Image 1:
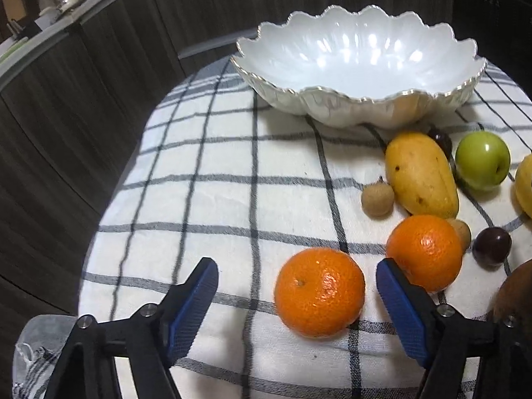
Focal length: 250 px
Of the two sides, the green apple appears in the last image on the right.
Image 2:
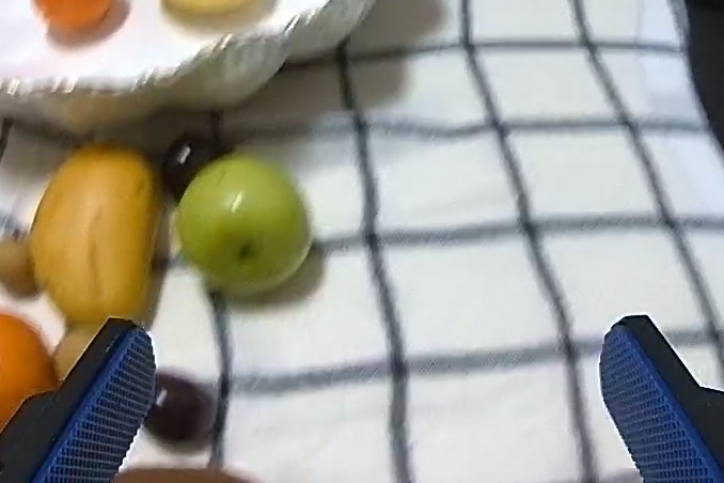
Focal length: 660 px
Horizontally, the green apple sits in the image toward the left.
